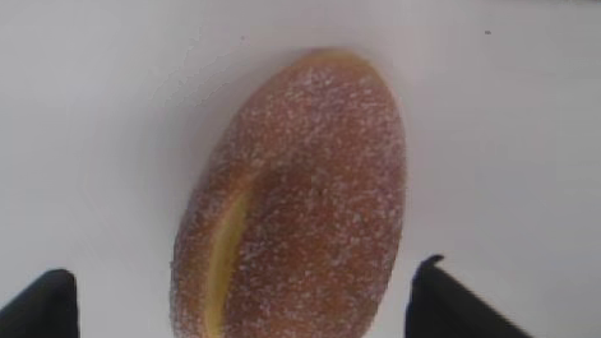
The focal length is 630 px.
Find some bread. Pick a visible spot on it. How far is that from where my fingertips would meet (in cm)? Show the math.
Where the fingertips would meet: pixel (242, 313), depth ≈ 12.0 cm
Bread: pixel (287, 241), depth ≈ 16.1 cm
Ahead = object depth - fingertip depth = 16.1 - 12.0 = 4.1 cm
Right of the fingertips ≈ 1.2 cm
Down from the fingertips ≈ -0.8 cm
Distance = √(ahead² + right² + down²) = √(4.1² + 1.2² + (-0.8)²) = 4.3 cm
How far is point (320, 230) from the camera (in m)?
0.159
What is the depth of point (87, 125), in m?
0.222
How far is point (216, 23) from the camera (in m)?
0.207
